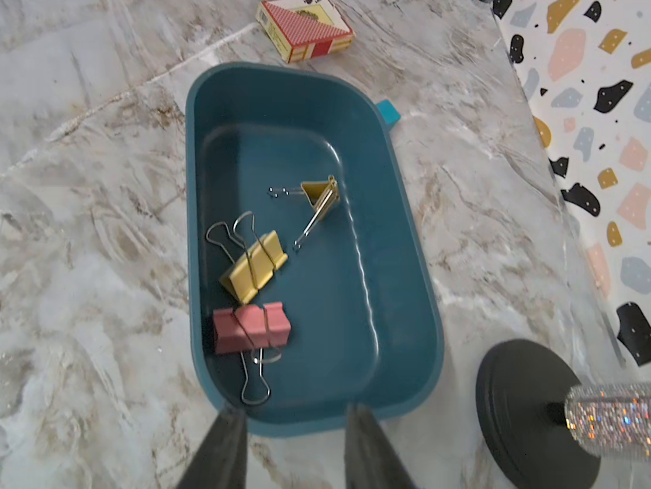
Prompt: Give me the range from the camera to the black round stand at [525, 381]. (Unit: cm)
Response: ~32.5 cm

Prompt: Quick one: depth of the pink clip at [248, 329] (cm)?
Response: ~26.5 cm

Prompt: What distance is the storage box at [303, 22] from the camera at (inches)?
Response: ~16.9 in

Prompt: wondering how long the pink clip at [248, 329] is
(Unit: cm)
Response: ~5.1 cm

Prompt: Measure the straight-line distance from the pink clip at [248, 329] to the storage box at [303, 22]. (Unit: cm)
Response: ~31.2 cm

